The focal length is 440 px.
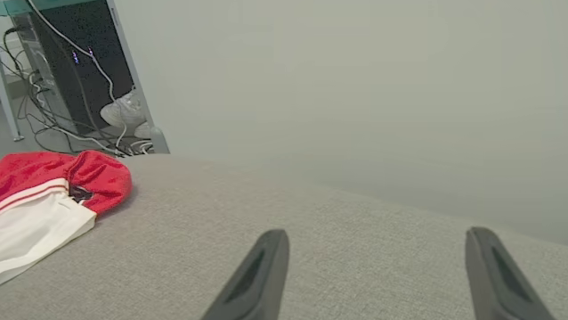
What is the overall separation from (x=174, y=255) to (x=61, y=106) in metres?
1.795

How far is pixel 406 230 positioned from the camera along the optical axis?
0.384m

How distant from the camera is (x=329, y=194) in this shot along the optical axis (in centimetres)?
47.0

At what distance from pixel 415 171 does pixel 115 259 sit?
48.3cm

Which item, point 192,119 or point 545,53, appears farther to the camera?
point 192,119

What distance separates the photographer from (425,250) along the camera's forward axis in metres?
0.349

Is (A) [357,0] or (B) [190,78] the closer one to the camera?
(A) [357,0]

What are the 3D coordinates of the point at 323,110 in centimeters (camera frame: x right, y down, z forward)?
(7.0, -8.6, 79.5)

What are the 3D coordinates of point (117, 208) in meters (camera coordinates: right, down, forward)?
(-0.170, 0.052, 0.496)

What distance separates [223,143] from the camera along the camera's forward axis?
3.350 ft

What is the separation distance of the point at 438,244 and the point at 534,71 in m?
0.322

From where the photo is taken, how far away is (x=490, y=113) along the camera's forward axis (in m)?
0.594

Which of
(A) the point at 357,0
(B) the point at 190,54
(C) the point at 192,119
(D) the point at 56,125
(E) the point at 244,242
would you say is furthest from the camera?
(D) the point at 56,125

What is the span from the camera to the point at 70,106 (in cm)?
196.1

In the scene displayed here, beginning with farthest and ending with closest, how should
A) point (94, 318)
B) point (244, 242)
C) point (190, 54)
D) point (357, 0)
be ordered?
point (190, 54) → point (357, 0) → point (244, 242) → point (94, 318)

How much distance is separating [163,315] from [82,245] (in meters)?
0.151

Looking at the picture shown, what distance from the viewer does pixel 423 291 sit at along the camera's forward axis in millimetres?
297

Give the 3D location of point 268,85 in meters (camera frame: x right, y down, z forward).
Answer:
(-0.027, -0.138, 0.857)

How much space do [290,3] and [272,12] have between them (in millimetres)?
43

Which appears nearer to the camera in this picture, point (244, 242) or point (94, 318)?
point (94, 318)

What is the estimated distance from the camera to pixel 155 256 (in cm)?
39.5

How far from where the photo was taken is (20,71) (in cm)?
189.1

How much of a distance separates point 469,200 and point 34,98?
192.5 centimetres
